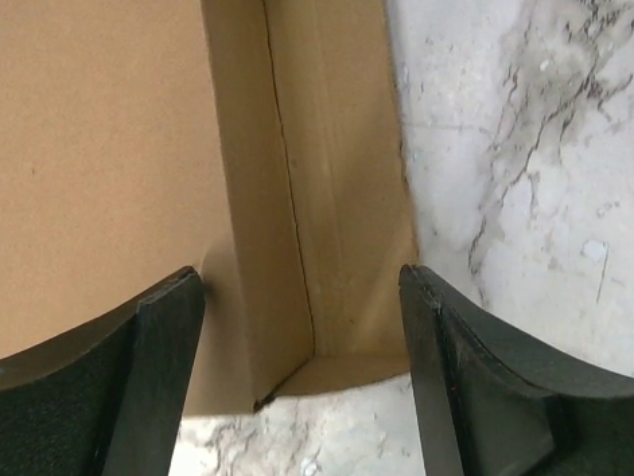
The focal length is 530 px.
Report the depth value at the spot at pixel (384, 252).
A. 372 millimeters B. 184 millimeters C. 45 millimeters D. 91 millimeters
B
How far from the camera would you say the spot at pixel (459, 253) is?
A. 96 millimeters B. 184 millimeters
B
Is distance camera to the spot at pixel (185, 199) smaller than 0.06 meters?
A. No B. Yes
A
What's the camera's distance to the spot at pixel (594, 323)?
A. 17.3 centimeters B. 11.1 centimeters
A
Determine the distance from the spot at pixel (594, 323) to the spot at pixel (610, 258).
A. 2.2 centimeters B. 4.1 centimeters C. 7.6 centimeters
A
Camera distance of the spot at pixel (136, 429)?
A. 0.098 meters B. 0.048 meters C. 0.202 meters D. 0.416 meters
A
